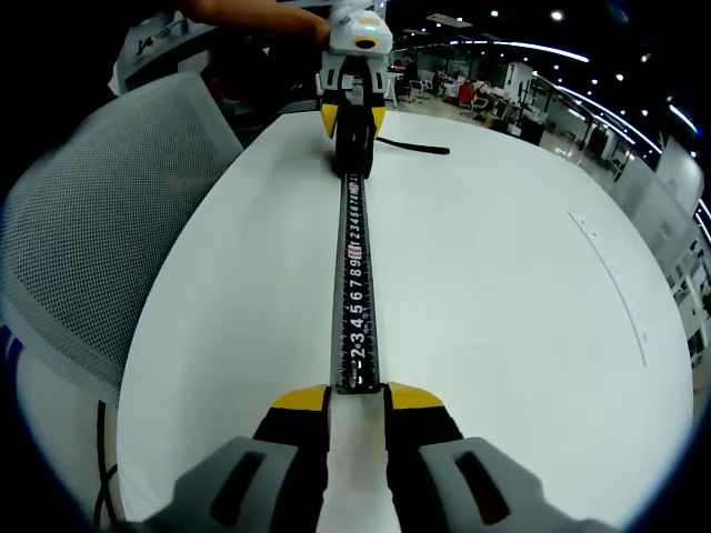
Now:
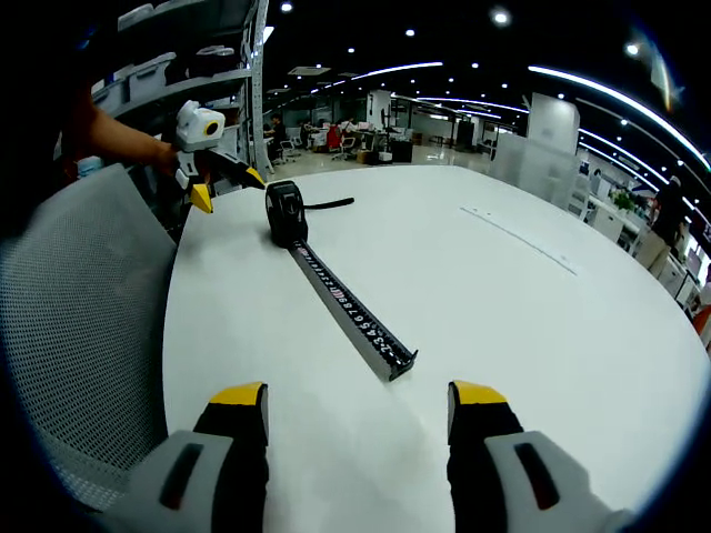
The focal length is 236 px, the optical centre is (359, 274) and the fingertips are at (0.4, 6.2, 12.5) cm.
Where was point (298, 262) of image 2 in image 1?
[341, 199]
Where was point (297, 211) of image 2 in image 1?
[362, 140]
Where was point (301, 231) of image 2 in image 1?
[364, 165]
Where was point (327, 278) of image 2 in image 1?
[357, 228]
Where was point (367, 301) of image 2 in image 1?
[381, 275]
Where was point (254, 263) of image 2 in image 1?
[302, 189]
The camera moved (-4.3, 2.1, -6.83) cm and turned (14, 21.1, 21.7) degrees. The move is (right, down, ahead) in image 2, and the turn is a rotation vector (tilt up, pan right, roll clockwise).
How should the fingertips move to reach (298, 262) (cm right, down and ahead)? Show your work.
Match in image 1: (341, 199)
Lens distortion: small
Corrected for the turn = (341, 199) rotated by (-14, -21.1, -21.7) degrees = (233, 283)
Disparity in x = 233 - 298 = -65 px
Pixels from centre = 233 - 359 = -126 px
Depth = (focal length * move right - pixels from centre * move ahead) / disparity = (236 * (-4.3) - (-126) * (-6.83)) / (-65) = (-1014.8 - 860.58) / (-65) = -1875.38 / (-65) = 28.9 cm
Right of the camera ~ -7.7 cm
Down from the camera ~ -1.5 cm
Offset = (right, down, depth) - fingertips = (-7.7, -1.5, 28.9) - (0.4, 6.2, 12.5) = (-8.1, -7.7, 16.4) cm
Between the fingers? no
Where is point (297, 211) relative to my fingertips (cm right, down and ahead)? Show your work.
Match in image 1: (362, 140)
Lens distortion: large, but it mostly cancels out here
Corrected for the turn = (362, 140) rotated by (-14, -21.1, -21.7) degrees = (237, 223)
Disparity in x = 237 - 297 = -60 px
Pixels from centre = 237 - 359 = -122 px
Depth = (focal length * move right - pixels from centre * move ahead) / disparity = (236 * (-4.3) - (-122) * (-6.83)) / (-60) = (-1014.8 - 833.26) / (-60) = -1848.06 / (-60) = 30.8 cm
Right of the camera ~ -8.6 cm
Down from the camera ~ -8.6 cm
Offset = (right, down, depth) - fingertips = (-8.6, -8.6, 30.8) - (0.4, 6.2, 12.5) = (-9.0, -14.8, 18.3) cm
Between the fingers? no
